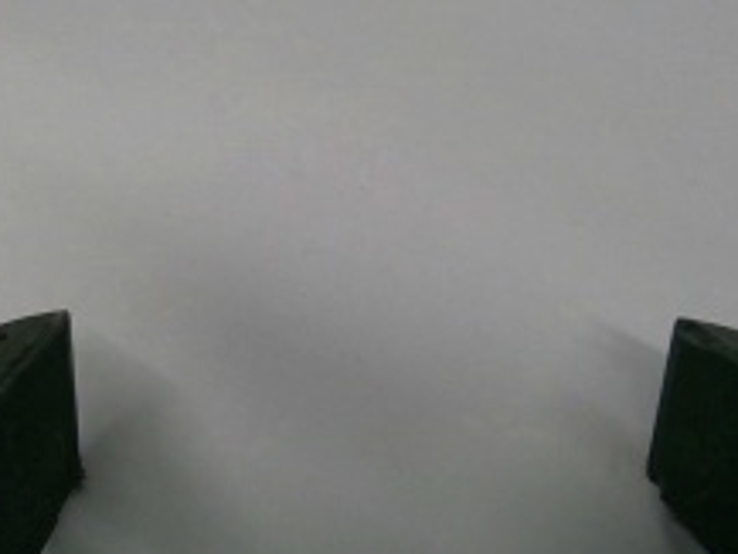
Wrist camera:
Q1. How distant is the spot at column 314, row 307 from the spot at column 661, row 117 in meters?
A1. about 0.074 meters

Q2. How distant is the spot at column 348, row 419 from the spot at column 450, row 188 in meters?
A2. about 0.045 meters

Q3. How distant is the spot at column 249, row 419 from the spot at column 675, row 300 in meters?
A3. about 0.068 meters

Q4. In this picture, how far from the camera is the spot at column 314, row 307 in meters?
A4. about 0.114 meters

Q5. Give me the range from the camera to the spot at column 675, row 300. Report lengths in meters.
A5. about 0.121 meters

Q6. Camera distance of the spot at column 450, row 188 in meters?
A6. about 0.128 meters

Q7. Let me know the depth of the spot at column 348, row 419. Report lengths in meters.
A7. about 0.105 meters

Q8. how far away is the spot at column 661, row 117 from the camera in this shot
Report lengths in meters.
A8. about 0.140 meters

